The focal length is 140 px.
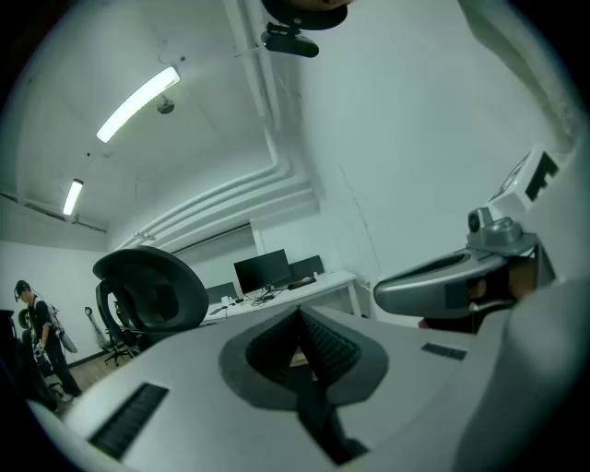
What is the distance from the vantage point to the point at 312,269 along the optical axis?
170.7 centimetres

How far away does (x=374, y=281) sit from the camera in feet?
3.489

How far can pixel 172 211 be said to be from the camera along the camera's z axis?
132.5 centimetres

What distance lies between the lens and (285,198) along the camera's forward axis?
72.48 inches

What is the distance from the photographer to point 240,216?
182.5 cm

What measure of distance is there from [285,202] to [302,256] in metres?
0.757

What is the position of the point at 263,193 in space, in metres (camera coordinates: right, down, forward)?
(-0.424, -0.537, 1.711)

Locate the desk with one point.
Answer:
(286, 293)

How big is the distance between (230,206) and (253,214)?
33.6 centimetres

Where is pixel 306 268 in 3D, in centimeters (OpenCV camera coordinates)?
(12.6, 42.1, 170.4)

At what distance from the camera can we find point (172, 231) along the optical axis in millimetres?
1722

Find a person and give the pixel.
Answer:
[54, 351]

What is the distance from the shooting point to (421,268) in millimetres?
92

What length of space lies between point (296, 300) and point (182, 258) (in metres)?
2.111

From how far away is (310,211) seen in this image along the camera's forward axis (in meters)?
1.812

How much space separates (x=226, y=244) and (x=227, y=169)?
117.0 cm
